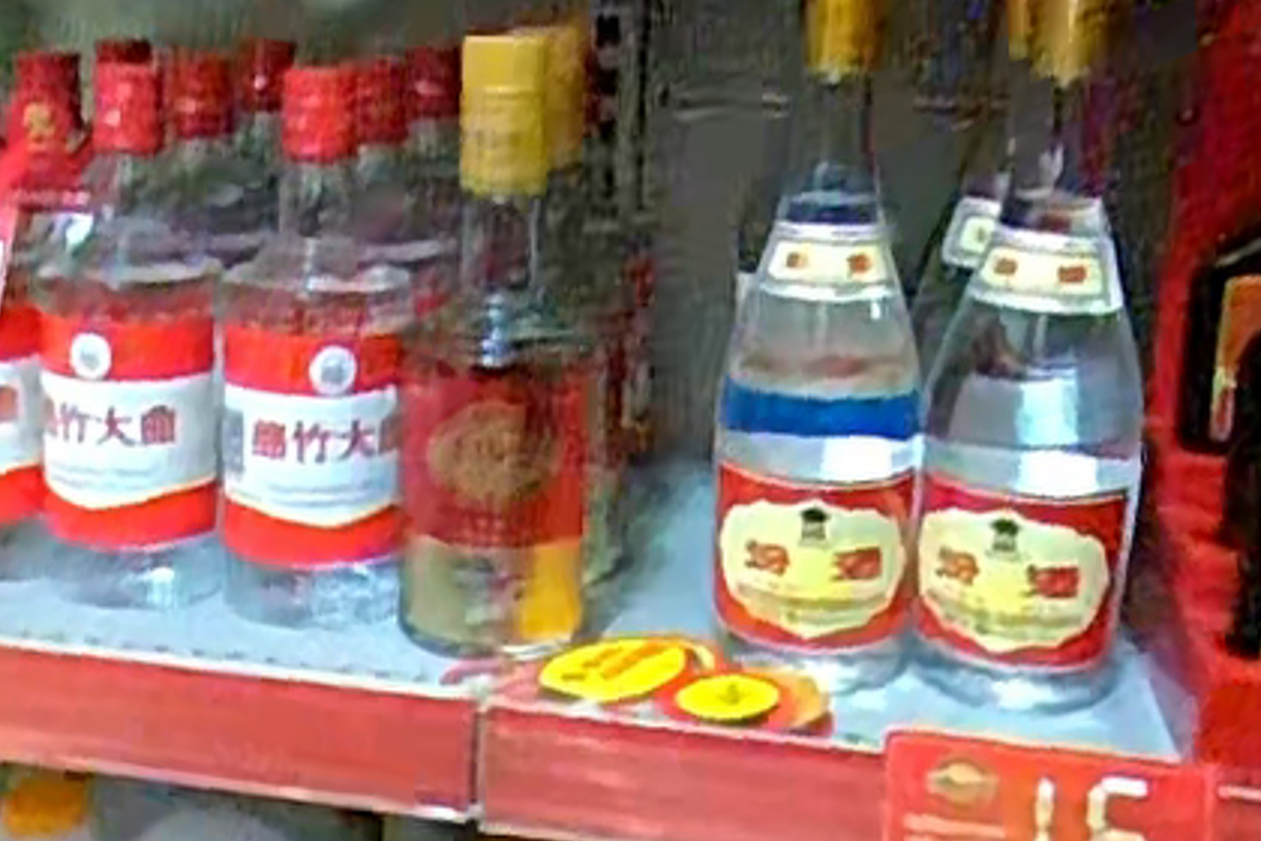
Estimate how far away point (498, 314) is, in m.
0.612
